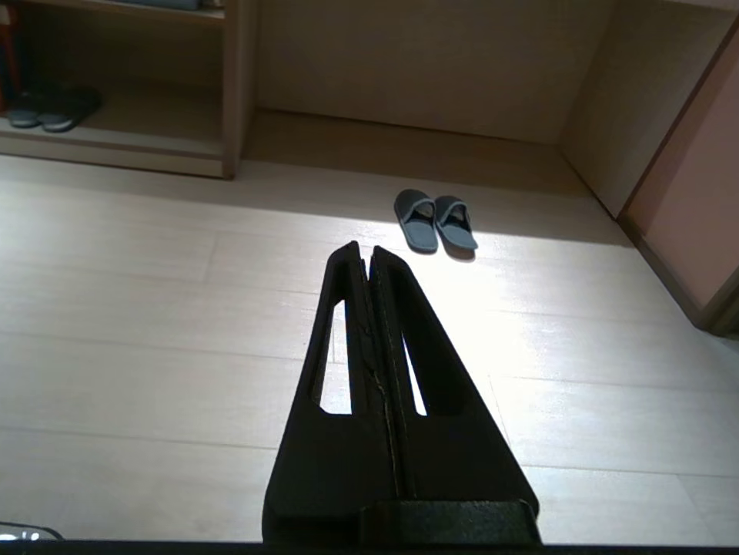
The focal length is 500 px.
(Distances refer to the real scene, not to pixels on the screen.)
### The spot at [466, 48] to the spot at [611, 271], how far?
90 centimeters.

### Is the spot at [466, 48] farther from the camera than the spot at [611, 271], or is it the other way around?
The spot at [466, 48].

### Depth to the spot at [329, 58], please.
171 centimeters.

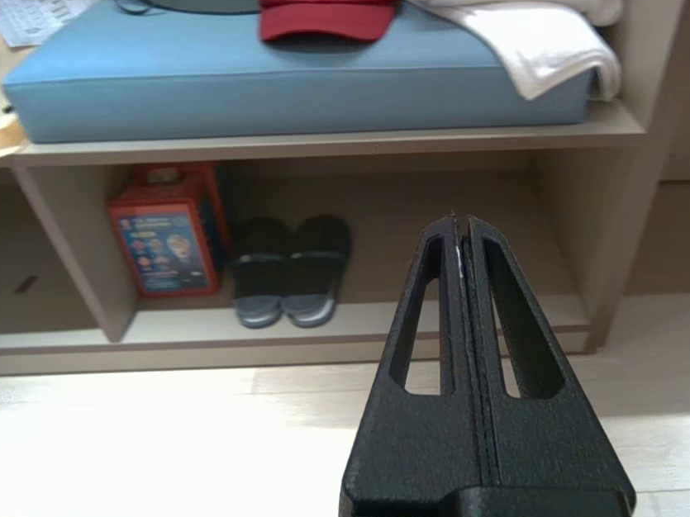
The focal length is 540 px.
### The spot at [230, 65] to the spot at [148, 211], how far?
33 centimeters.

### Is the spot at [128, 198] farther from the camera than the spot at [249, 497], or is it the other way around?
The spot at [128, 198].

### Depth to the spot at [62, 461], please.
86 centimeters.

